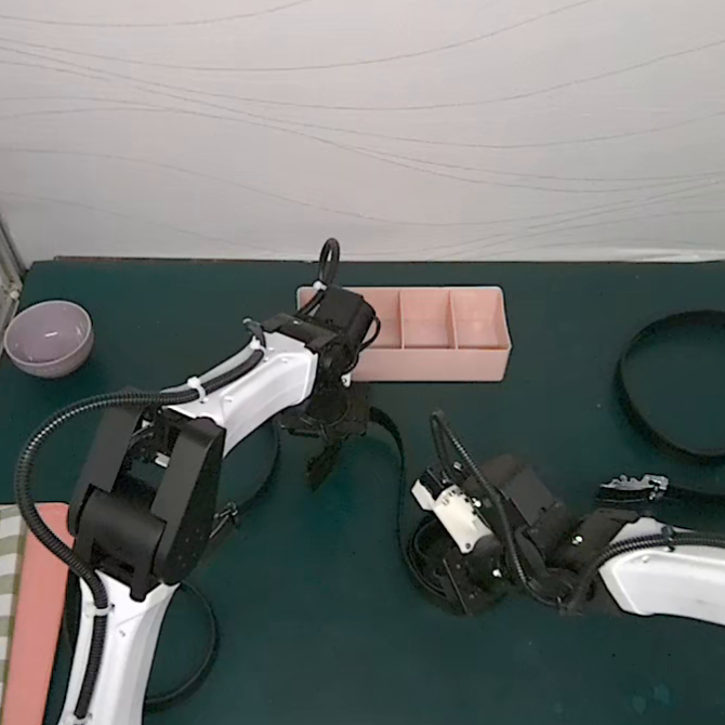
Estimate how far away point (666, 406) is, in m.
1.084
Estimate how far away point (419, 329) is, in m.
1.161
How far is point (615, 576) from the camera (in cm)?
62.1
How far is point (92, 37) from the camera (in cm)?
97.3
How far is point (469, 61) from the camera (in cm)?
100.7
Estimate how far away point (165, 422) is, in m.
0.606
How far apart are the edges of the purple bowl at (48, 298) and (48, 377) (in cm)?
11.4
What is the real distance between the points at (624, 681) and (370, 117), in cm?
75.2
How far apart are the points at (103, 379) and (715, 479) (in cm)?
84.2
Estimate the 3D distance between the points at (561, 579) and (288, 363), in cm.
29.8
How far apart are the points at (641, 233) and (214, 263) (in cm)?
66.9
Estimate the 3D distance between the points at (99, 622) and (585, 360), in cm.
78.0
